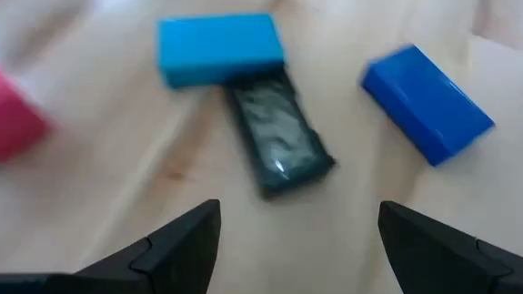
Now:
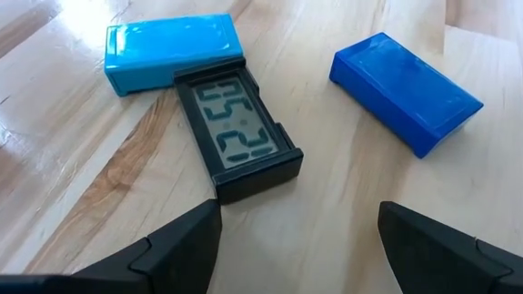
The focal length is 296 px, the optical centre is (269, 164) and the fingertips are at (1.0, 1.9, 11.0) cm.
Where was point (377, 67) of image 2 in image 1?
[406, 82]
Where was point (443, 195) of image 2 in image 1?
[449, 200]
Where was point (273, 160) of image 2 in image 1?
[310, 166]
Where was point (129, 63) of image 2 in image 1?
[183, 62]
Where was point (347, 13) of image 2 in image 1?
[378, 13]
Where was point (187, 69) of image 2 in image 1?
[236, 74]
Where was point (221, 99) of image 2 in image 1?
[265, 104]
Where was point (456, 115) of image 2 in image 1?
[469, 131]
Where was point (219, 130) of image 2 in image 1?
[263, 133]
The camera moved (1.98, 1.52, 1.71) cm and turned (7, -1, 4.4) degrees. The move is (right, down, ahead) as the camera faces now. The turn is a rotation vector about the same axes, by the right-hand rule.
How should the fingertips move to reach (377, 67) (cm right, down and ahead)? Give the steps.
Match in image 1: (406, 82)
Lens distortion: small
With the camera's turn undone = (406, 82) rotated by (-7, 1, -4.4) degrees = (403, 109)
Shift in y = 109 - 67 = 42 px
Pixels from centre = 109 - 164 = -55 px
Depth = (focal length · move down - pixels from centre · move ahead) / shift = (296 · 1.52 - (-55) · 1.71) / 42 = (449.92 - (-94.05)) / 42 = 543.97 / 42 = 13.0 cm
Right of the camera = (x - centre x) · depth / focal length = (377 - 269) · 13.0 / 296 = 4.7 cm
Down from the camera = (y - centre y) · depth / focal length = (67 - 164) · 13.0 / 296 = -4.3 cm
Offset = (right, down, depth) - fingertips = (4.7, -4.3, 13.0) - (1.0, 1.9, 11.0) = (3.7, -6.2, 2.0) cm
Would closing now pinch that exact spot? no
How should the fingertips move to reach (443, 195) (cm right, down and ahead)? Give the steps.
Match in image 1: (449, 200)
Lens distortion: small
With the camera's turn undone = (449, 200) rotated by (-7, 1, -4.4) degrees = (464, 223)
Shift in y = 223 - 195 = 28 px
Pixels from centre = 223 - 164 = 59 px
Depth = (focal length · move down - pixels from centre · move ahead) / shift = (296 · 1.52 - 59 · 1.71) / 28 = (449.92 - 100.89) / 28 = 349.03 / 28 = 12.5 cm
Right of the camera = (x - centre x) · depth / focal length = (443 - 269) · 12.5 / 296 = 7.3 cm
Down from the camera = (y - centre y) · depth / focal length = (195 - 164) · 12.5 / 296 = 1.3 cm
Offset = (right, down, depth) - fingertips = (7.3, 1.3, 12.5) - (1.0, 1.9, 11.0) = (6.3, -0.6, 1.5) cm
Would closing now pinch that exact spot? no
